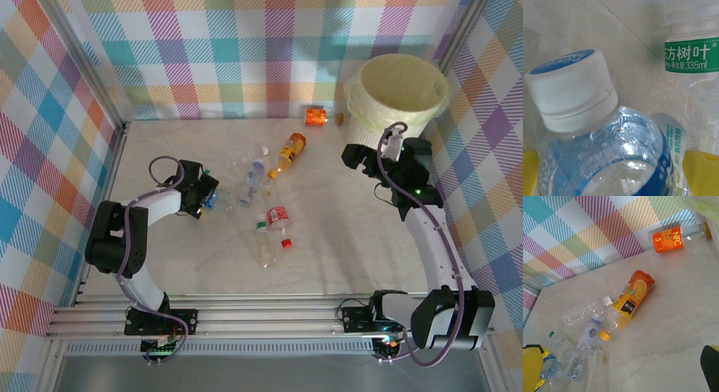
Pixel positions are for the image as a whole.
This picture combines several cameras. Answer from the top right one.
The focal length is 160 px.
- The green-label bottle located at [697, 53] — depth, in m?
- 0.092 meters
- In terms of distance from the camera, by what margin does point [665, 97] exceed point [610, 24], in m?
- 0.047 meters
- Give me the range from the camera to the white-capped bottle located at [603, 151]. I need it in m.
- 0.060 meters
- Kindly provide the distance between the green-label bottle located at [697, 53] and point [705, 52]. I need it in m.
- 0.003 meters
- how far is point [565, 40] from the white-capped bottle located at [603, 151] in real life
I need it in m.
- 0.063 meters
